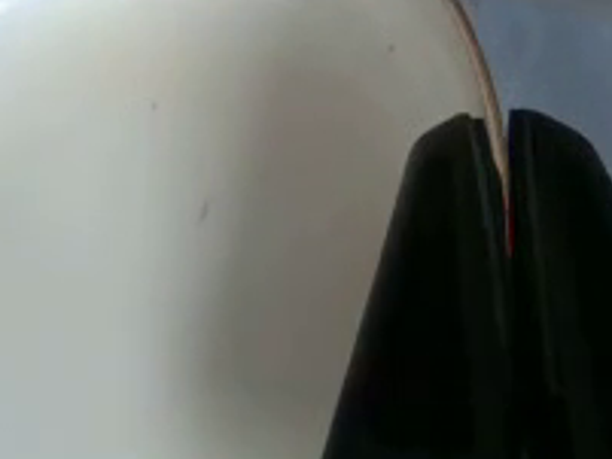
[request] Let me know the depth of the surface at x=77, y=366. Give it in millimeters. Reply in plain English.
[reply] The depth is 172 mm.
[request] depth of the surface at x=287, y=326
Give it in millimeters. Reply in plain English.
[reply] The depth is 159 mm.
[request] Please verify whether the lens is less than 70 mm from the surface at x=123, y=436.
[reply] No.
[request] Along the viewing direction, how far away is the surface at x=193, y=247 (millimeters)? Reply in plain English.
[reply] Somewhere near 168 mm.
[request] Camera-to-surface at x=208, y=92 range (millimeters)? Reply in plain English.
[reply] Depth: 169 mm.
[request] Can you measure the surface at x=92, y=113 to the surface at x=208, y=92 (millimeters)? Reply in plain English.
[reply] Best guess: 22 mm.
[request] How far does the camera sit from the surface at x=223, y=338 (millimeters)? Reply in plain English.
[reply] The camera is 164 mm from the surface at x=223, y=338.
